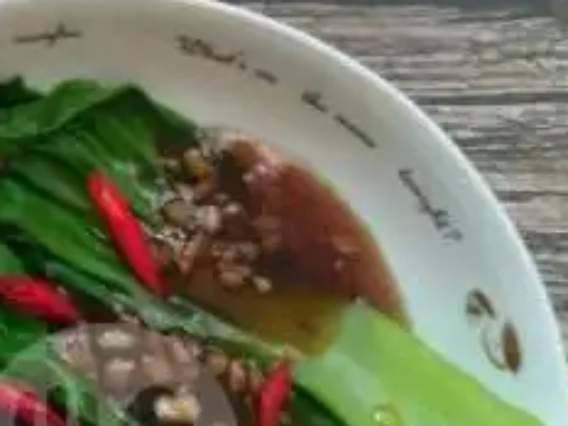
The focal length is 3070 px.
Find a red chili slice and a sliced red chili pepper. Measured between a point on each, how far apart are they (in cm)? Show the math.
Red chili slice: pixel (11, 400), depth ≈ 66.0 cm
Sliced red chili pepper: pixel (126, 231), depth ≈ 66.2 cm
Difference across the image ≈ 4.4 cm
Depth difference = 66.2 − 66.0 = 0.2 cm
Total distance = √(difference across the image² + depth difference²) = √(4.4² + 0.2²) = 4.4 cm
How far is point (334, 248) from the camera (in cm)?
68.3
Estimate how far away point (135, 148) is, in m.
0.67
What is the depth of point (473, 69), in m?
0.69
